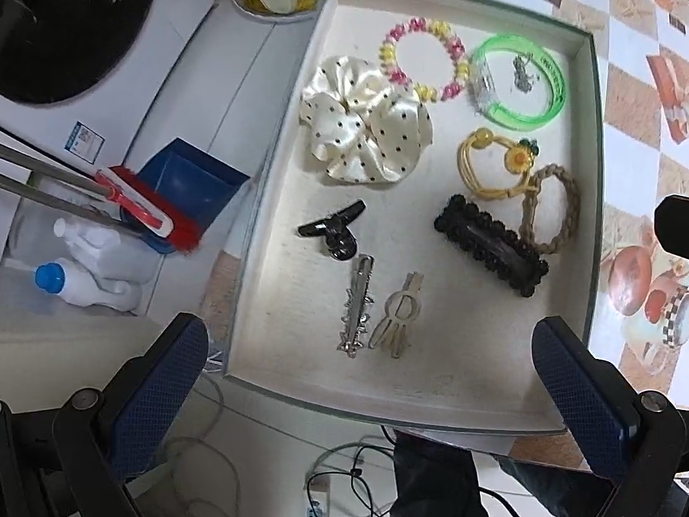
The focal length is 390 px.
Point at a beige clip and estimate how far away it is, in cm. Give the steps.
Pixel: (402, 320)
Opposite edges: (384, 348), (416, 273)
Span in pixels = sqrt((416 - 384)**2 + (348 - 273)**2) = 82 px
Actual span ~ 5.2 cm
Depth = focal length * actual span / span in pixels = 390 * 5.2 / 82 = 24.7 cm
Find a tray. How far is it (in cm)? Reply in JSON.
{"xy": [594, 166], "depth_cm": 23.4}
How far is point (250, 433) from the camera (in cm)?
72.8
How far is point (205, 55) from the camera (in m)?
0.947
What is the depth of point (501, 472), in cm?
68.6
